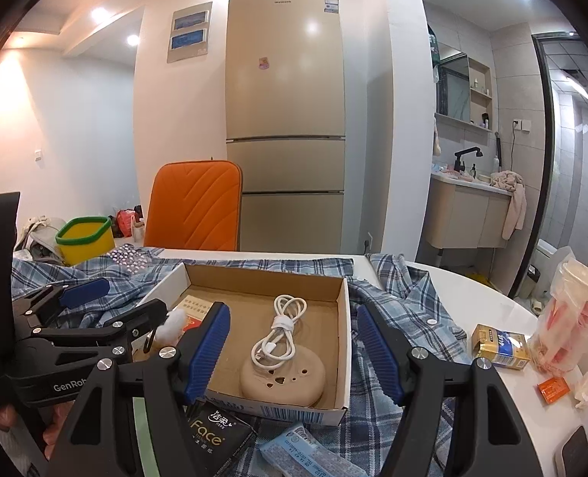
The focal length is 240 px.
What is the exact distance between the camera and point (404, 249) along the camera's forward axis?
1.224 meters

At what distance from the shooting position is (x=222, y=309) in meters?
0.109

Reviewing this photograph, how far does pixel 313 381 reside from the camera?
0.184 m

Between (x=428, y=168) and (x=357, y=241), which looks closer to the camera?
(x=428, y=168)

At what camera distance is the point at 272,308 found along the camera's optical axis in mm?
303

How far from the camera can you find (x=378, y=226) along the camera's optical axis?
126.6 centimetres

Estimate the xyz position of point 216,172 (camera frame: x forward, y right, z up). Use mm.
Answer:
(489, -171, 146)

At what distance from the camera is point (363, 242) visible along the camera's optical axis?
1.552 meters

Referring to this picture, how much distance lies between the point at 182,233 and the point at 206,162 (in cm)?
19.2

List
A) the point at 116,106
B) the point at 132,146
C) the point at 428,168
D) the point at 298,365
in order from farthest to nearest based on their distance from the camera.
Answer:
the point at 132,146 > the point at 116,106 > the point at 428,168 > the point at 298,365

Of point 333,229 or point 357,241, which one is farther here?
point 357,241

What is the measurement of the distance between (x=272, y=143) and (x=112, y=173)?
2.749 m

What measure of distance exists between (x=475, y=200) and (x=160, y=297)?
151.0cm

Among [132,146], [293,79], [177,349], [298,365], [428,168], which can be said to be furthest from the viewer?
[132,146]

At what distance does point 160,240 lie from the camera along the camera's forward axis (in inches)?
23.39

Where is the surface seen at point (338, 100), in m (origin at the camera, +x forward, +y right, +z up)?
(0.875, 0.188, 0.593)

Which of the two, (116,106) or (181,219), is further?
(116,106)

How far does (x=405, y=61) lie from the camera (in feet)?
2.703

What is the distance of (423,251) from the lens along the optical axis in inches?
63.37

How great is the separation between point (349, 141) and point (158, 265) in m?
1.401

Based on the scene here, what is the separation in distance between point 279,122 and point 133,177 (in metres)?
2.824

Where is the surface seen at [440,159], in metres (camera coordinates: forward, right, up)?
(1.406, 1.060, 0.578)

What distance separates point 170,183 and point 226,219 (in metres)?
0.234
